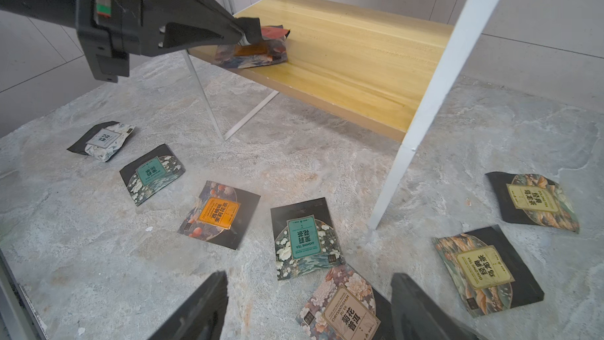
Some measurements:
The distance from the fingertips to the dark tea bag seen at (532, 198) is 15 inches.
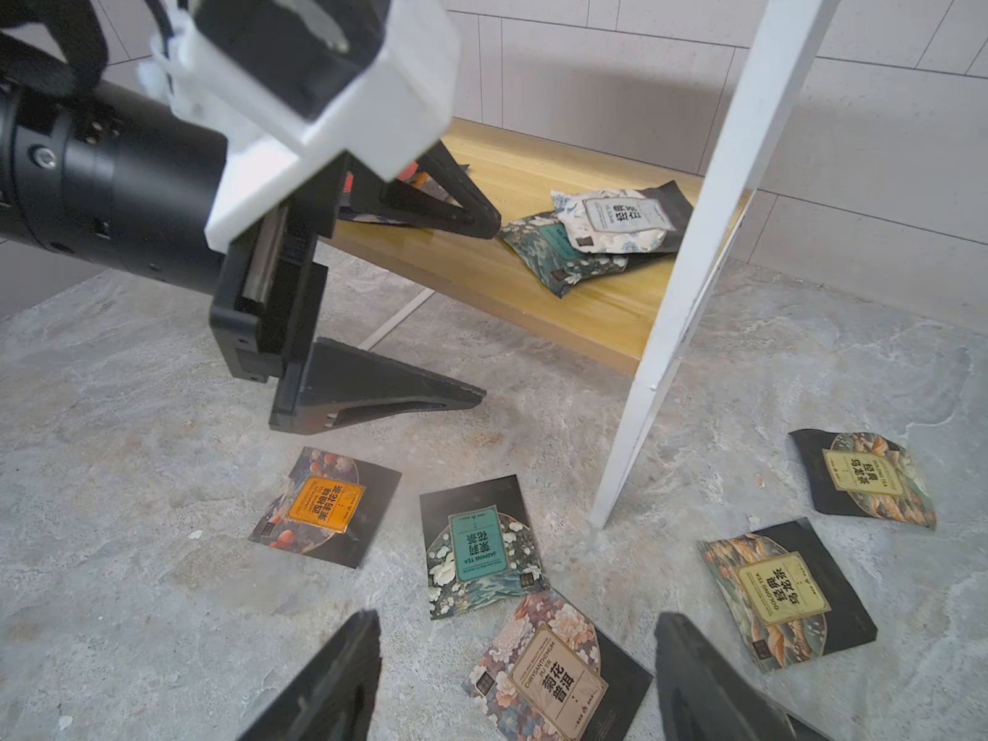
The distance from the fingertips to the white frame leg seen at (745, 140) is 5 inches.
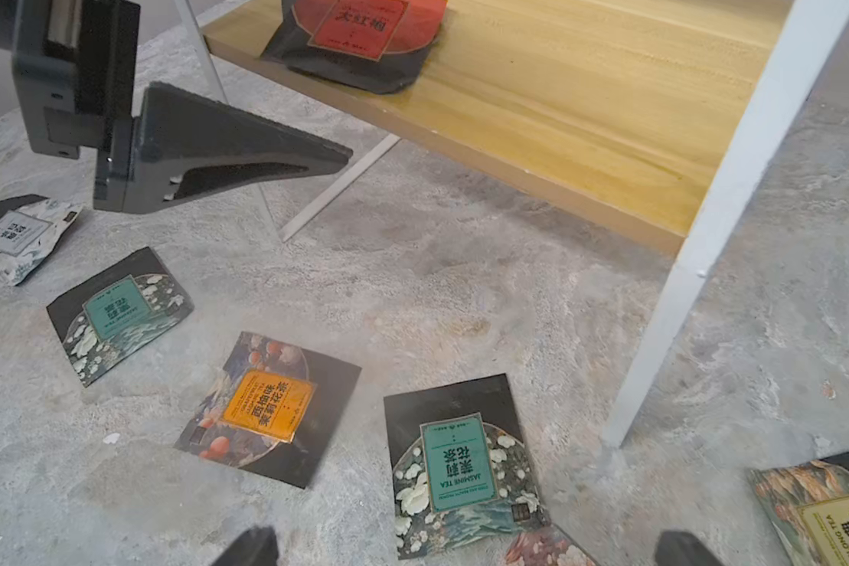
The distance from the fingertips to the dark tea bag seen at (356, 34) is 10 inches.
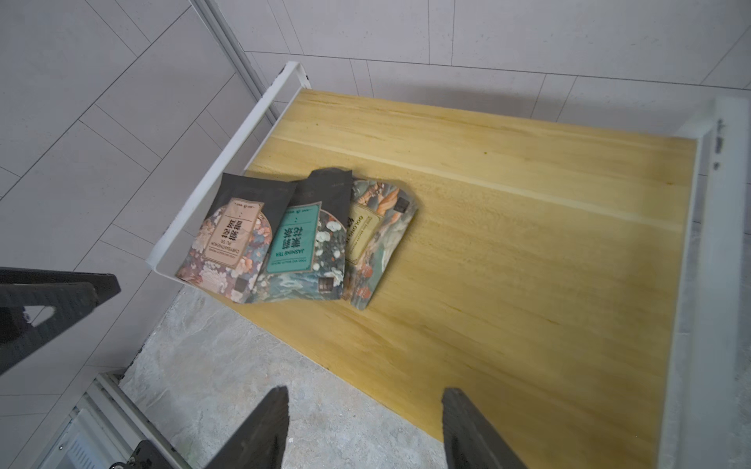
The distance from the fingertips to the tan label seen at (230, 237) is 6 inches.
